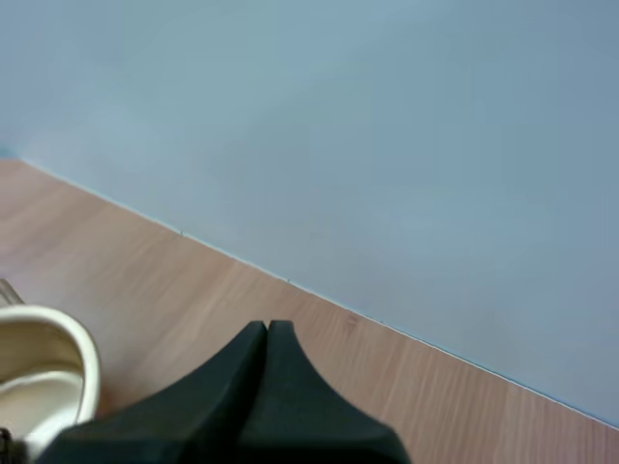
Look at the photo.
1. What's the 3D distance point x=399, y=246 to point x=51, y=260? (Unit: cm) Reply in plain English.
Going straight from point x=399, y=246 to point x=51, y=260 covers 36.4 centimetres.
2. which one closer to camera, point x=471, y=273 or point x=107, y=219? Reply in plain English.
In the comparison between point x=471, y=273 and point x=107, y=219, the closer to the camera is point x=471, y=273.
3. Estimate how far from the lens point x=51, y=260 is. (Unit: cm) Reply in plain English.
From the look of it, point x=51, y=260 is 39.2 centimetres from the camera.
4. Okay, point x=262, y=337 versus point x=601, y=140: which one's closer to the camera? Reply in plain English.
Of point x=262, y=337 and point x=601, y=140, the lower depth value goes to point x=262, y=337.
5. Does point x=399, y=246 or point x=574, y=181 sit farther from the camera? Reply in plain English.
For point x=399, y=246 versus point x=574, y=181, the deeper object is point x=399, y=246.
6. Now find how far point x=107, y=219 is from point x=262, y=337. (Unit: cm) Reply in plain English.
From point x=262, y=337 to point x=107, y=219 it is 39.9 centimetres.
